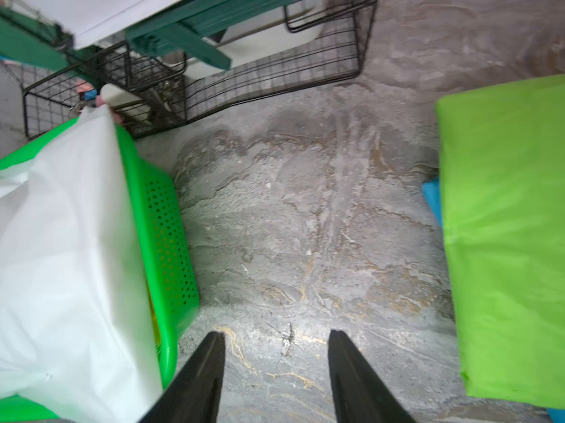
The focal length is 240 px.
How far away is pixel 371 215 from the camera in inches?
9.89

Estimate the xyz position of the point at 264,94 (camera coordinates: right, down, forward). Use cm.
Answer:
(-2.1, -13.1, 28.3)

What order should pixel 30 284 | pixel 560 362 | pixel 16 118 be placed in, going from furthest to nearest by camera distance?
pixel 16 118 → pixel 30 284 → pixel 560 362

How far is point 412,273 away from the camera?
241mm

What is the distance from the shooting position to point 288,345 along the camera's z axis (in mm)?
277

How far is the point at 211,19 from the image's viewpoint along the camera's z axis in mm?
184

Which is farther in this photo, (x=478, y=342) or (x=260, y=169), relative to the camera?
(x=260, y=169)

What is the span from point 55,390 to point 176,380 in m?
0.277

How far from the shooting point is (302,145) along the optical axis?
0.271 metres

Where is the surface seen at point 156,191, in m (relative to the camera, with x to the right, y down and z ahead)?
(-0.145, -0.022, 0.272)

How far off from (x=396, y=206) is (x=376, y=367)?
0.159 metres

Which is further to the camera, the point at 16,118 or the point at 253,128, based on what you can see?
the point at 16,118

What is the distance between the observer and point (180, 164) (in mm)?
318

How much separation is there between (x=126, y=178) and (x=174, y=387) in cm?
20.3

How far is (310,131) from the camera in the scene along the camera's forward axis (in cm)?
26.9

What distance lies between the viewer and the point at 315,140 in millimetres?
267

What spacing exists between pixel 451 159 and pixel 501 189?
0.038 metres
